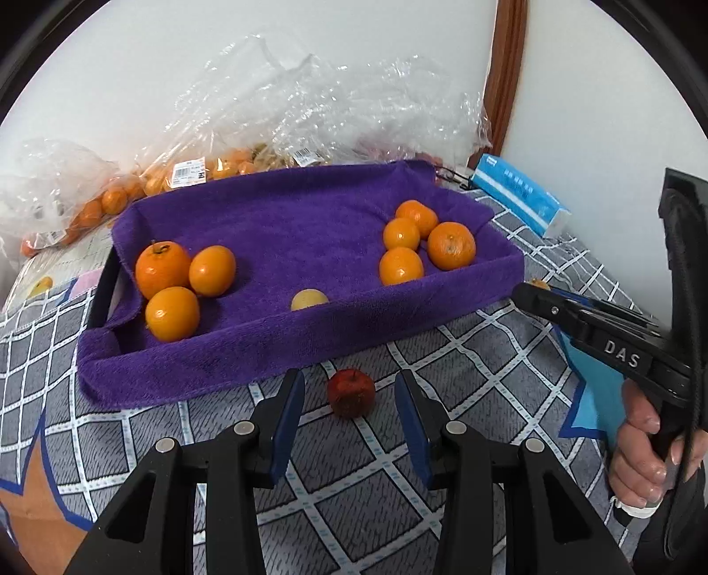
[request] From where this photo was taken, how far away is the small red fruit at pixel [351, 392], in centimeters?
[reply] 12 centimeters.
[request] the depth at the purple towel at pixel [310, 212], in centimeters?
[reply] 26 centimeters.
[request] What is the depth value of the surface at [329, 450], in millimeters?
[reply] 117 millimeters.
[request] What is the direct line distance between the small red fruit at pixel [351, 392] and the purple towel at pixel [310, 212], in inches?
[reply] 8 inches.
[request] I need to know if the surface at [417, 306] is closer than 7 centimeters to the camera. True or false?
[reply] False.
